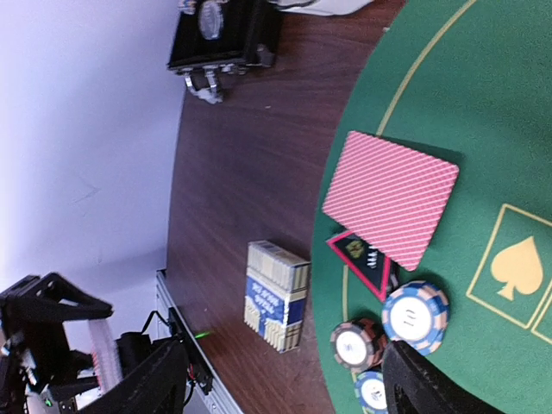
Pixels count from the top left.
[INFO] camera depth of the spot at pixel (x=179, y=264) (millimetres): 517
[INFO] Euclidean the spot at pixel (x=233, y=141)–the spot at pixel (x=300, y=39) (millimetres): 146
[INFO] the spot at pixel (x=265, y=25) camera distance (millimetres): 251
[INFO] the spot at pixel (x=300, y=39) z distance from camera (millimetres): 242
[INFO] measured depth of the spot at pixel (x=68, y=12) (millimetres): 338
